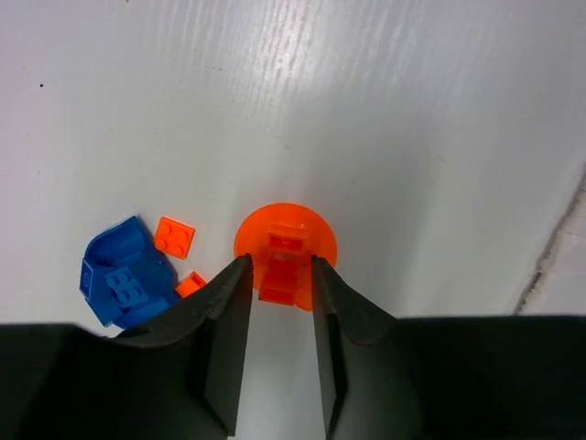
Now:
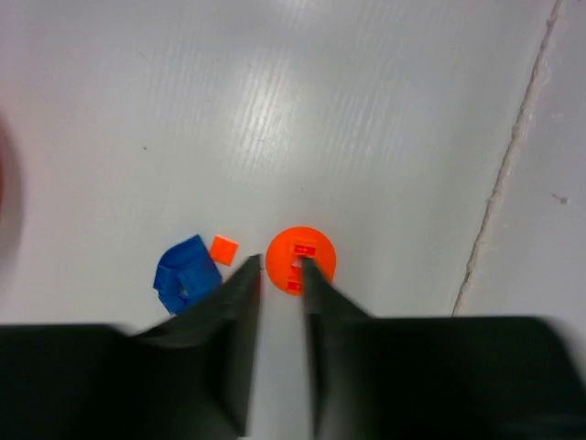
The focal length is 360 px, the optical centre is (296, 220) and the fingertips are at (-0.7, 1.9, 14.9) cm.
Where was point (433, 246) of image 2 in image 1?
[487, 233]
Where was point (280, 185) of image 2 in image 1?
[251, 141]
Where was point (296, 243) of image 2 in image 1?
[276, 229]
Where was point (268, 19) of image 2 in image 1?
out of view
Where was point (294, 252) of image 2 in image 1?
[273, 242]
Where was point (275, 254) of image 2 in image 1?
[247, 242]
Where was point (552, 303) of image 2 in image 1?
out of view
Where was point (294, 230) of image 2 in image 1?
[275, 208]
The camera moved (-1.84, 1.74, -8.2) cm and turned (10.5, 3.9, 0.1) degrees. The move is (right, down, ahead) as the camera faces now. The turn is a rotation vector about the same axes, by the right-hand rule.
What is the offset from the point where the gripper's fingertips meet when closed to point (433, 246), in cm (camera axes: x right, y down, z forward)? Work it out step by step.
In image 1: (487, 233)
Lens distortion: small
Without the rotation = (487, 233) rotated by (-10.5, -3.9, -0.1) degrees = (461, 298)
Disparity in y = 298 - 246 = 52 px
Pixels from centre = 298 - 220 = 78 px
Depth = (focal length · move down - pixels from centre · move ahead) / disparity = (360 · 1.74 - 78 · (-8.2)) / 52 = (626.4 - (-639.6)) / 52 = 1266 / 52 = 24.3 cm
Right of the camera = (x - centre x) · depth / focal length = (433 - 296) · 24.3 / 360 = 9.2 cm
Down from the camera = (y - centre y) · depth / focal length = (246 - 220) · 24.3 / 360 = 1.8 cm
From the fingertips = (right, down, depth) - fingertips = (9.2, 1.8, 24.3) - (-0.7, 1.9, 14.9) = (9.9, -0.1, 9.4) cm
Between the fingers? no
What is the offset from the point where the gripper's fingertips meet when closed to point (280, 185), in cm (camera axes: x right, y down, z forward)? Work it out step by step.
In image 1: (251, 141)
Lens distortion: small
Without the rotation = (251, 141) rotated by (-10.5, -3.9, -0.1) degrees = (227, 208)
Disparity in x = 227 - 280 = -53 px
Pixels from centre = 227 - 296 = -69 px
Depth = (focal length · move right - pixels from centre · move ahead) / disparity = (360 · (-1.84) - (-69) · (-8.2)) / (-53) = (-662.4 - 565.8) / (-53) = -1228.2 / (-53) = 23.2 cm
Right of the camera = (x - centre x) · depth / focal length = (280 - 296) · 23.2 / 360 = -1.0 cm
Down from the camera = (y - centre y) · depth / focal length = (185 - 220) · 23.2 / 360 = -2.3 cm
From the fingertips = (right, down, depth) - fingertips = (-1.0, -2.3, 23.2) - (-0.7, 1.9, 14.9) = (-0.3, -4.2, 8.3) cm
Between the fingers? no
